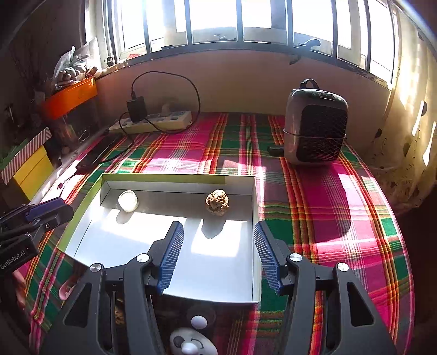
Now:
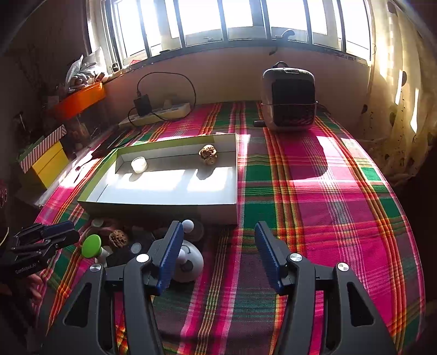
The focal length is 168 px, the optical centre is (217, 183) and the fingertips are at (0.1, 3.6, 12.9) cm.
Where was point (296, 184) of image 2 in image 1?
[319, 250]
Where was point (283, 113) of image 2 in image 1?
[309, 147]
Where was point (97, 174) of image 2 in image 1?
[79, 207]
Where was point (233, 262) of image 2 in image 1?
[247, 347]
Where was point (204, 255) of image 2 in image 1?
[215, 340]
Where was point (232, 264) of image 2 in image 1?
[246, 349]
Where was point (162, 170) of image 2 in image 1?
[157, 214]
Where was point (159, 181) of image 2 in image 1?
[153, 230]
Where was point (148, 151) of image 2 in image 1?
[141, 183]
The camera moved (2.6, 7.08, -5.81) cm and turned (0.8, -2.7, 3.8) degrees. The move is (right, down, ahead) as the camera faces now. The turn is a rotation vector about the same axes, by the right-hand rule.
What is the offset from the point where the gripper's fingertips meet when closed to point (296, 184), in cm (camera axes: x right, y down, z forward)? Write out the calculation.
Same point in image 1: (319, 250)
Lens distortion: too large to triangulate
Estimated depth ≈ 21.1 cm
Right of the camera ≈ 10.8 cm
Down from the camera ≈ 0.2 cm
Offset = (right, down, depth) - fingertips = (10.8, 0.2, 21.1) - (0.1, 3.6, 12.9) = (10.7, -3.4, 8.2) cm
If I closed now, would that point be between the fingertips? no
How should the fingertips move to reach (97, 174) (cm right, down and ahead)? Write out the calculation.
Same point in image 1: (79, 207)
Lens distortion: too large to triangulate
Estimated depth ≈ 24.2 cm
Right of the camera ≈ -21.3 cm
Down from the camera ≈ -1.5 cm
Offset = (right, down, depth) - fingertips = (-21.3, -1.5, 24.2) - (0.1, 3.6, 12.9) = (-21.4, -5.1, 11.3) cm
If I closed now, would that point be between the fingertips? no
